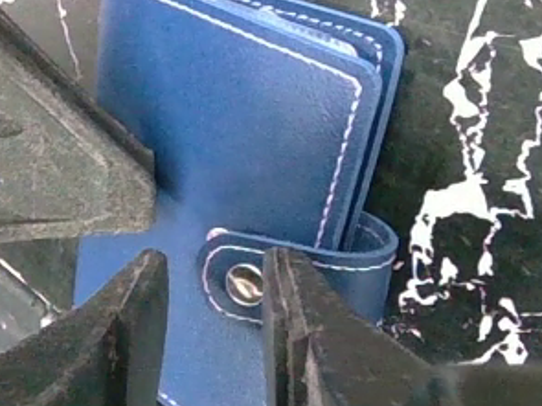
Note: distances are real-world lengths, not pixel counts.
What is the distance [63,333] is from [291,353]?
0.03 metres

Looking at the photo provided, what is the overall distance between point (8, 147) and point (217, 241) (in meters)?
0.05

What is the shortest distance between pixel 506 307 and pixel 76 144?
0.312ft

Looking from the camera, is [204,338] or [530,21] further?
[204,338]

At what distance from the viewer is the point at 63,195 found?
151 millimetres

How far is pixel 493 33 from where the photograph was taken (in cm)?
13.6

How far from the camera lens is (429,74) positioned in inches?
5.74

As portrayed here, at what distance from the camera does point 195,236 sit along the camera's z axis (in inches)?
6.62

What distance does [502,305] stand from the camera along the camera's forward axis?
0.15 meters

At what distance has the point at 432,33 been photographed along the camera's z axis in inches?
5.62

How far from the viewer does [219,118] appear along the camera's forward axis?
0.15 metres

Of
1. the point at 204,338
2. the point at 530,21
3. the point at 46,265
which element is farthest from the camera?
the point at 46,265

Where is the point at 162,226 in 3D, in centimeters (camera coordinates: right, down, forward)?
(-2.6, 0.6, 17.4)

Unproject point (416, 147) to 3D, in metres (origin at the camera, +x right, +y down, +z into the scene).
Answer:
(0.030, -0.012, 0.152)

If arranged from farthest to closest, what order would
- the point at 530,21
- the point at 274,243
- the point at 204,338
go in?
the point at 204,338
the point at 274,243
the point at 530,21

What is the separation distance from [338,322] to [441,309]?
0.07 meters

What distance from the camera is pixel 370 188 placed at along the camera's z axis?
16.1cm

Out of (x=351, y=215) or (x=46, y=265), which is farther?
(x=46, y=265)

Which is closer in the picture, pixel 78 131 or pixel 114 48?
pixel 78 131

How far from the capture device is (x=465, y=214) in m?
0.15

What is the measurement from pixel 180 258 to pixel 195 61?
0.05 m

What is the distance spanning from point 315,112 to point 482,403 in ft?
0.36

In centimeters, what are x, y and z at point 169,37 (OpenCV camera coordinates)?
(-2.2, -3.6, 15.7)
